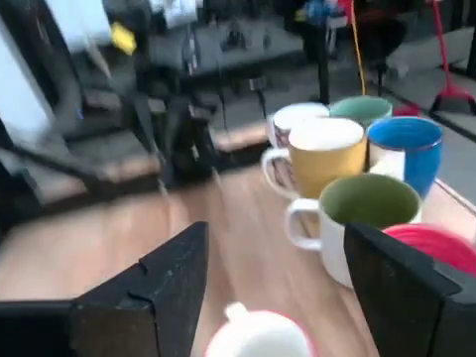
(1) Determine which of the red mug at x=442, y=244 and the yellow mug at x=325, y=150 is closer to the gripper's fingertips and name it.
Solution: the red mug
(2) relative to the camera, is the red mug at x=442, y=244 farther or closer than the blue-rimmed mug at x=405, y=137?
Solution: closer
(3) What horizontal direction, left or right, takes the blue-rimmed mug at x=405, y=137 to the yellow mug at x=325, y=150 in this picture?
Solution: left
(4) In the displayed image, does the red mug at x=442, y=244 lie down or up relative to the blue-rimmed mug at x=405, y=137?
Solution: down
